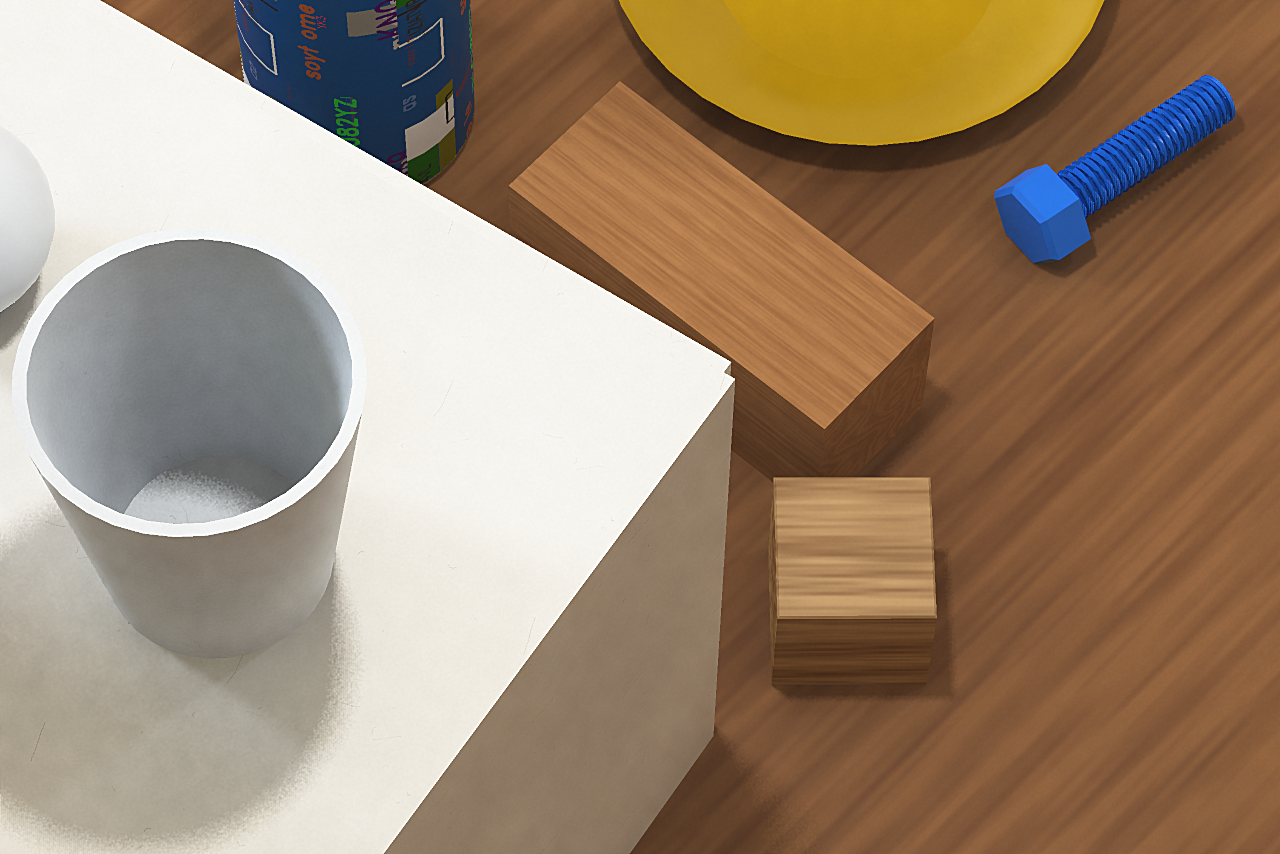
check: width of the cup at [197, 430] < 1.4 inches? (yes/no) no
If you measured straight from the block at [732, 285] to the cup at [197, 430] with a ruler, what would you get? About 9.7 inches, straight-line.
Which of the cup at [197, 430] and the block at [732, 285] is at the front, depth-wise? Closer: the cup
